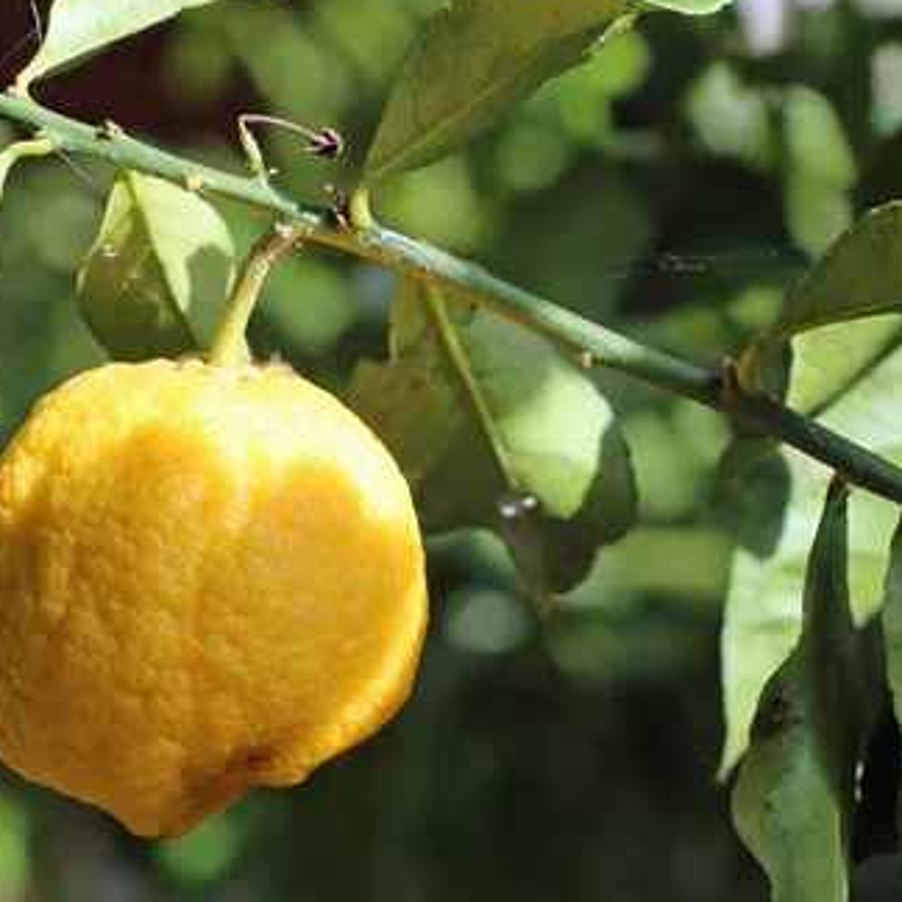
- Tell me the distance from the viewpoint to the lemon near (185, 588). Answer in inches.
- 19.7 in.
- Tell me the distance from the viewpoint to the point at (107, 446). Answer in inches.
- 19.8 in.
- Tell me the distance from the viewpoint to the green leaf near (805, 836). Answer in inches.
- 19.6 in.
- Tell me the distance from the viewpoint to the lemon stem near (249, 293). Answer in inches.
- 20.2 in.
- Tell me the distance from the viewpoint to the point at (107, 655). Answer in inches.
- 19.8 in.
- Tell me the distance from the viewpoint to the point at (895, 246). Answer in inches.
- 18.8 in.
